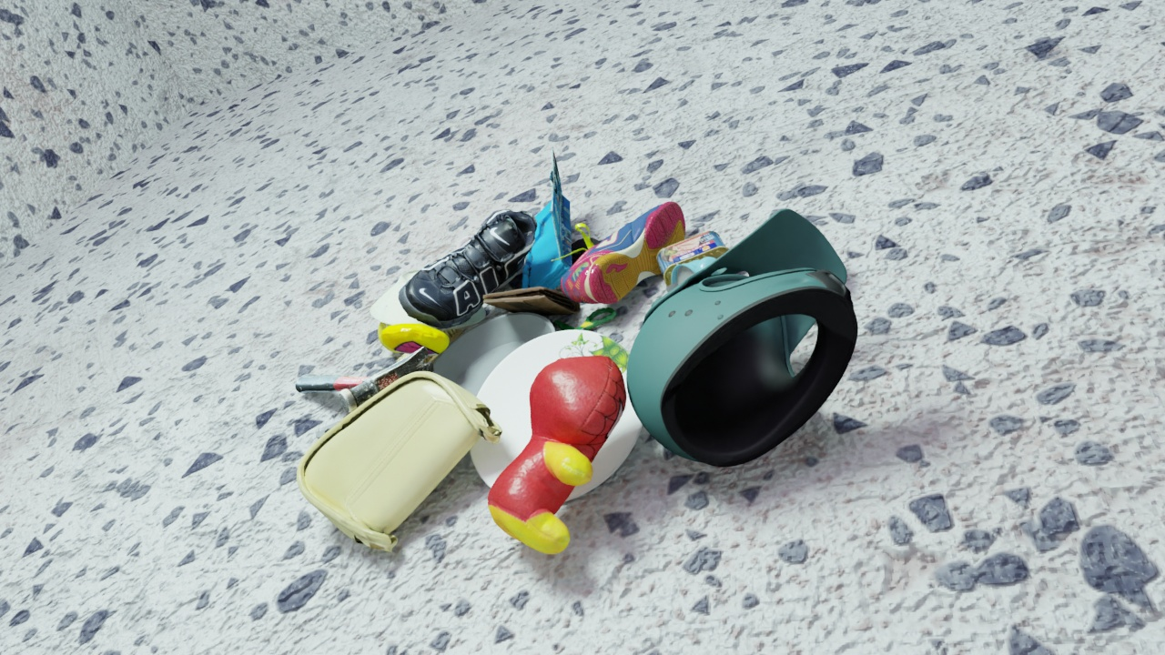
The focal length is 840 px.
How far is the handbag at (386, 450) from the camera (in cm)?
101.2
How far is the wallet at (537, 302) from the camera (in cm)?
119.3
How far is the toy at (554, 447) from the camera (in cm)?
87.8
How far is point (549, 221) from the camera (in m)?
1.285
